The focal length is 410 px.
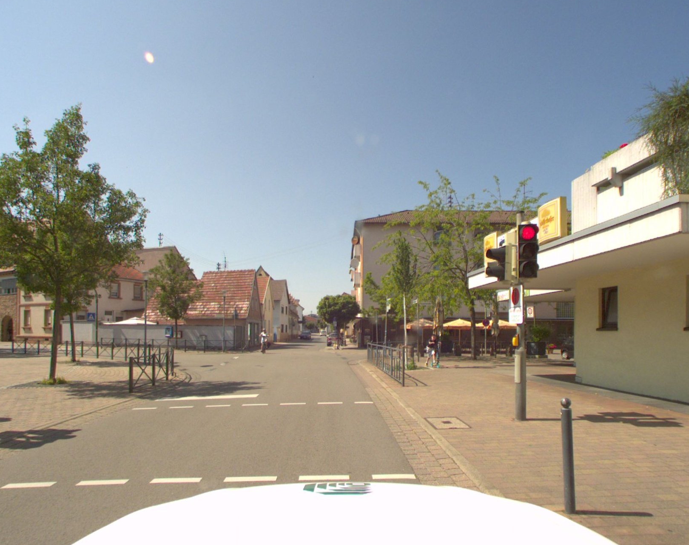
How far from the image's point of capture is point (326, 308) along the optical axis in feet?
124

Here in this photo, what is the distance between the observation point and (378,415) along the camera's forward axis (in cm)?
683

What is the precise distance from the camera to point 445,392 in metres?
9.08

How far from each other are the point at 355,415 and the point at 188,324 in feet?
116

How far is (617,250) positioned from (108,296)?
47.3 m

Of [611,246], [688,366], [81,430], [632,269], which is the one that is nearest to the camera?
[81,430]

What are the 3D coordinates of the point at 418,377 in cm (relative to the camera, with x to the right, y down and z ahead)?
(217, 312, 1215)

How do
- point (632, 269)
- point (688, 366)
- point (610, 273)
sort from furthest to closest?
point (610, 273) → point (632, 269) → point (688, 366)

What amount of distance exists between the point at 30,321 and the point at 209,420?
4532cm

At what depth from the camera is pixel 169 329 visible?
34.0 metres

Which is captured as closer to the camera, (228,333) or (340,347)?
(228,333)

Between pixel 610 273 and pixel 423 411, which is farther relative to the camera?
pixel 610 273

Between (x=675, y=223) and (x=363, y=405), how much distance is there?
18.1ft

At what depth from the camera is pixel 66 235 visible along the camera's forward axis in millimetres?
10975

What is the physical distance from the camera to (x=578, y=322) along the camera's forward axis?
10903mm

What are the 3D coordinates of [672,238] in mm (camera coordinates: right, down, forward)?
(4851, -462, 6434)

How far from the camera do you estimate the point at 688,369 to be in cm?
770

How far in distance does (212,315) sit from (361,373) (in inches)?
1057

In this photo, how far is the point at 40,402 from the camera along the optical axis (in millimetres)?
8467

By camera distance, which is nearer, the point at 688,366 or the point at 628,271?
the point at 688,366

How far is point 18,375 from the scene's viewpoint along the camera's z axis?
1406cm

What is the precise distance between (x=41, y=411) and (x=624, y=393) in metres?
11.8

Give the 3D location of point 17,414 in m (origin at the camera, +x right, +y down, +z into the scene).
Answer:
(-6.23, 2.64, 7.32)
